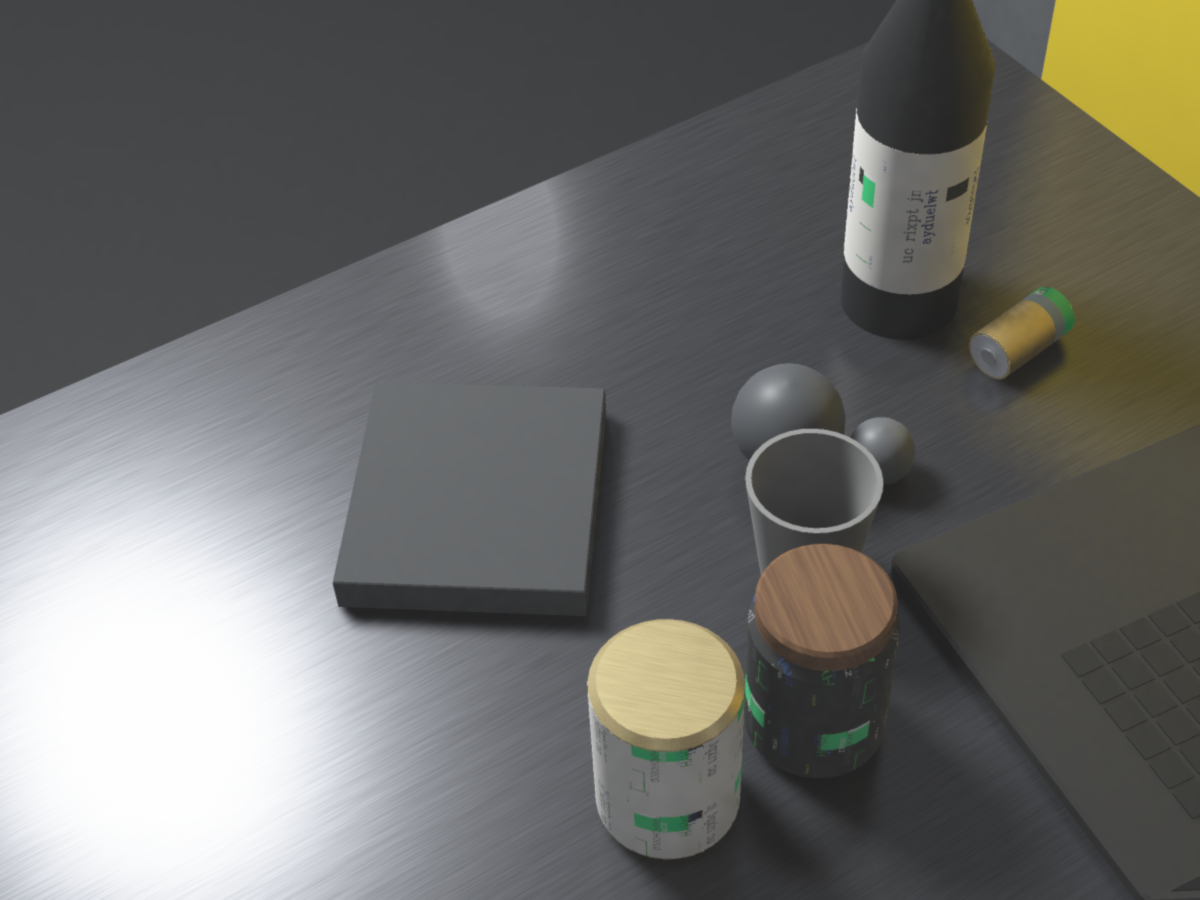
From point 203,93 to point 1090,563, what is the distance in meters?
2.19

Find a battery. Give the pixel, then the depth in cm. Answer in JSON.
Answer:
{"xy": [1021, 332], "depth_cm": 108.1}

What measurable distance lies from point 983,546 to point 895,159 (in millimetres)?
228

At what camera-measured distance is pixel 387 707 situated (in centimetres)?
95.5

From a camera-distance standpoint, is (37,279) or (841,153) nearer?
(841,153)

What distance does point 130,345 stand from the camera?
8.168ft

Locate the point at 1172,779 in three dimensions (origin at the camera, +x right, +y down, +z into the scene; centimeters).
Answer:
(29.0, 16.7, 89.3)

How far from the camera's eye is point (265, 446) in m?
1.08

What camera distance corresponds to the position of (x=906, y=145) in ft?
3.31

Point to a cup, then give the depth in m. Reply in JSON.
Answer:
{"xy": [811, 492], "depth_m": 0.992}

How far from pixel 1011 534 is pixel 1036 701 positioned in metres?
0.11

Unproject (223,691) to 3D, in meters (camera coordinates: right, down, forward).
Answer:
(-0.206, 0.132, 0.966)

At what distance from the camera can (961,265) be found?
1101 millimetres

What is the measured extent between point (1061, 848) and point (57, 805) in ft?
1.69

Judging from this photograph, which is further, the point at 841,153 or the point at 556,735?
the point at 841,153

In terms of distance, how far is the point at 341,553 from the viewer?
1.00m

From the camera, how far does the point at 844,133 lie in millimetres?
1263

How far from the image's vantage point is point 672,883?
2.886ft
